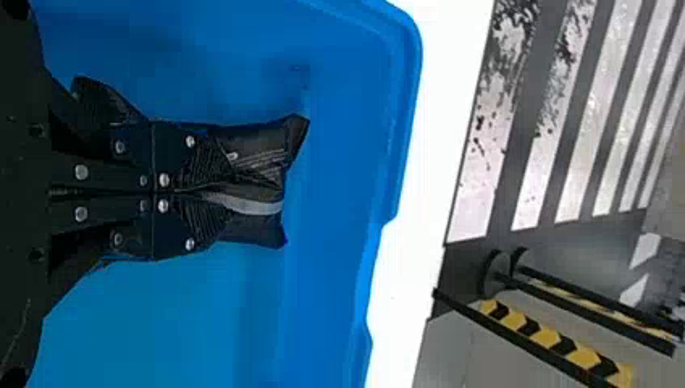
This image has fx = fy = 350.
Point x=374, y=316 or point x=656, y=206: which one is nearer the camera?
point x=374, y=316
What's the depth of point x=540, y=366 in this frame, in metres? Leave out the unit.
2.02
How far is point x=666, y=96 from me, looking through this camera, in metres? Leave out the unit.
3.97
How much larger is the depth of point x=482, y=332 than that of point x=390, y=122, in metres? Leave out the unit.
2.09
What is the depth value of point x=590, y=88, in metres? Leave out the unit.
2.56
